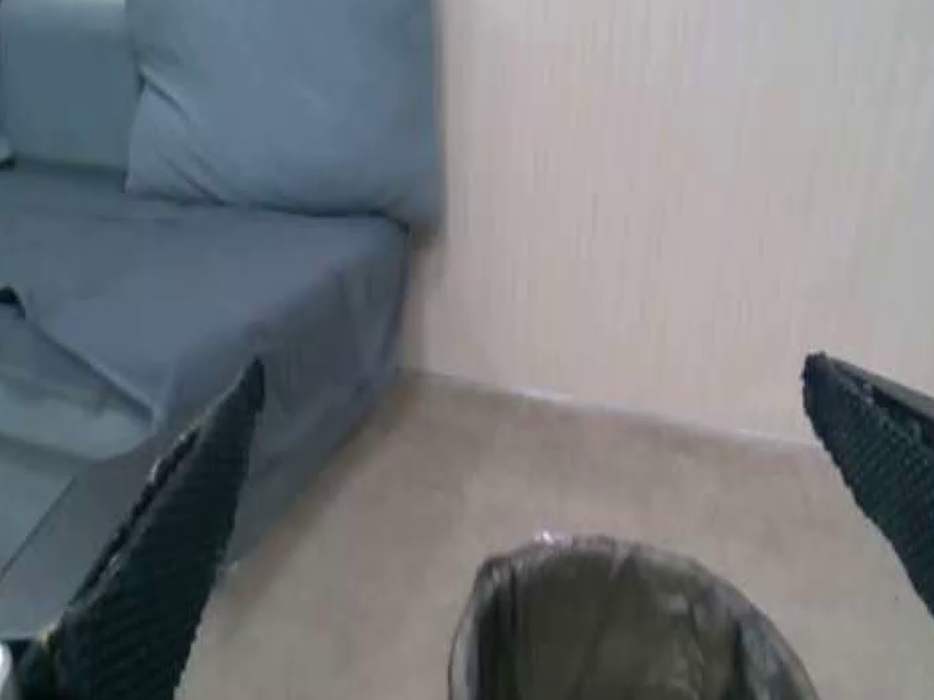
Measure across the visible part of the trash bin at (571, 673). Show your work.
Physical span ≈ 24.7 cm
Edge pixels: (449, 679), (799, 662)
Apparent span = √((799 − 449)² + (679 − 662)²) = 350 px
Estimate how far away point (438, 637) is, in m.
0.88
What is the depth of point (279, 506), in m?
0.98
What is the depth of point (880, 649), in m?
0.91
